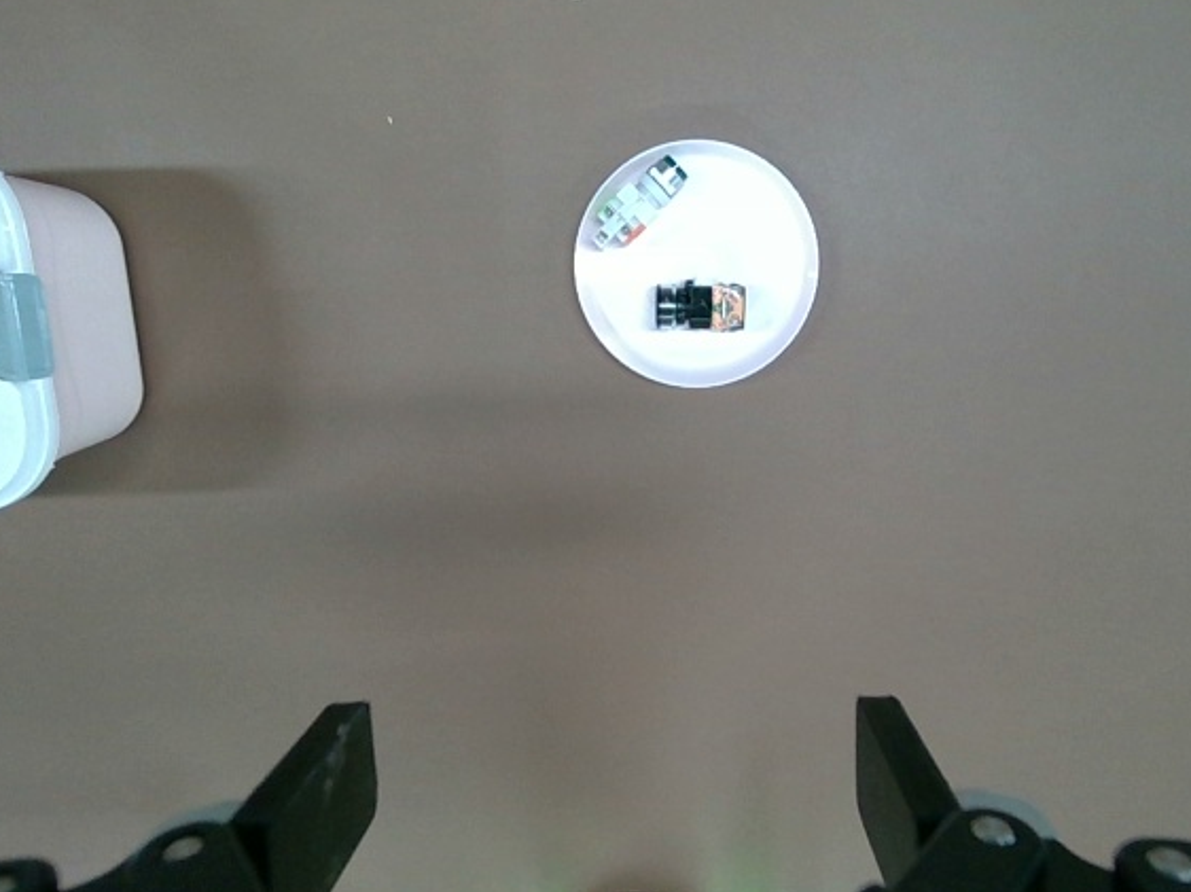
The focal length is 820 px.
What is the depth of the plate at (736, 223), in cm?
61.7
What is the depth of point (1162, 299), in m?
0.632
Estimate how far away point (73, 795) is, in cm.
72.6
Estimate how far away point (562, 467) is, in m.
0.666
